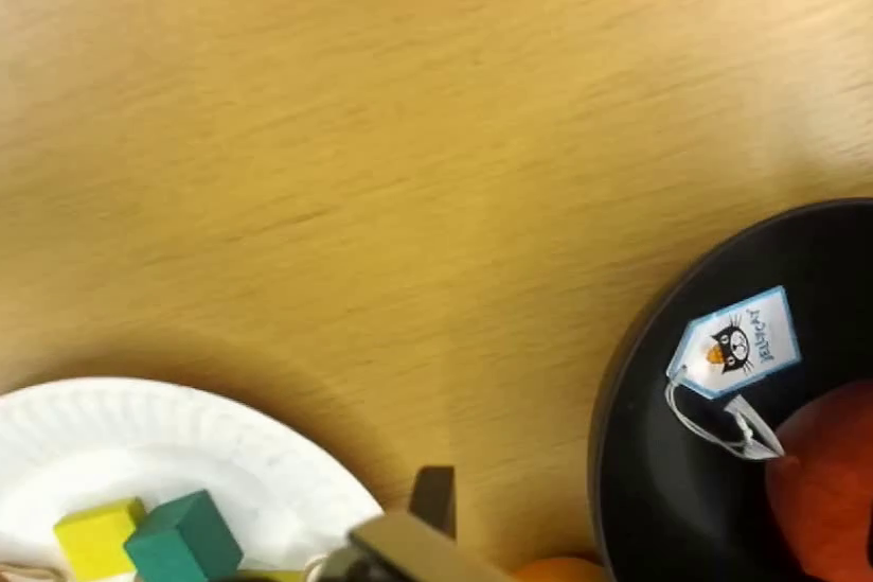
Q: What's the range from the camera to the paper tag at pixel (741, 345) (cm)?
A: 30.6 centimeters.
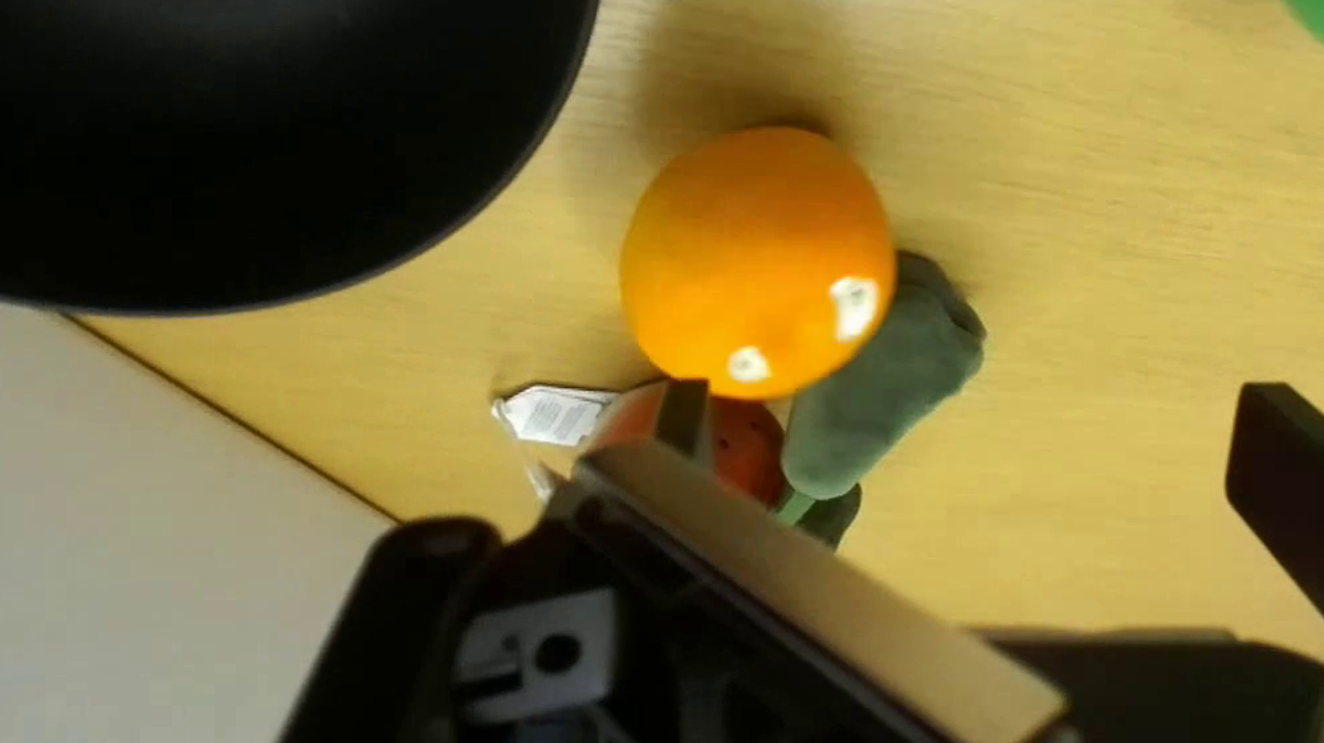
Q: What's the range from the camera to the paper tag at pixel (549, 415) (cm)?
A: 37.9 centimeters.
